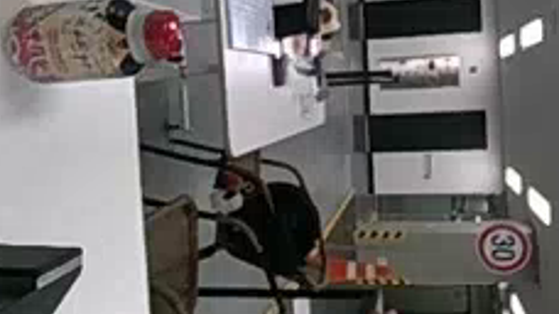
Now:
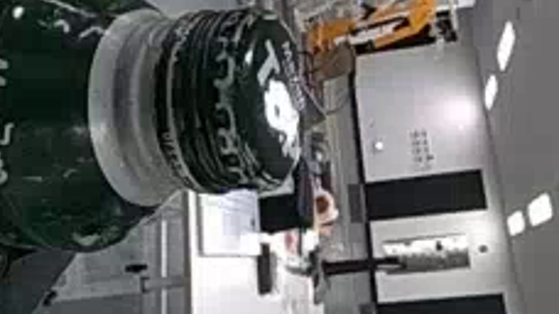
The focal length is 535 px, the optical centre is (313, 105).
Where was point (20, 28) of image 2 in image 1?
moved
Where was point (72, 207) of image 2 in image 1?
moved
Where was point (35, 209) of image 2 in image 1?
moved
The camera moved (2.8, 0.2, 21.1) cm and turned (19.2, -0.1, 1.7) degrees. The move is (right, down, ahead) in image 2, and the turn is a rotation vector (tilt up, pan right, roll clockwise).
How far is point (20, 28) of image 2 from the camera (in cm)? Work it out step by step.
Same point in image 1: it moved, so can't triangulate
Depth by eye ≈ 10.2 cm
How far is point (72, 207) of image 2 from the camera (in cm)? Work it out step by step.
Same point in image 1: it moved, so can't triangulate
Depth by eye ≈ 10.6 cm
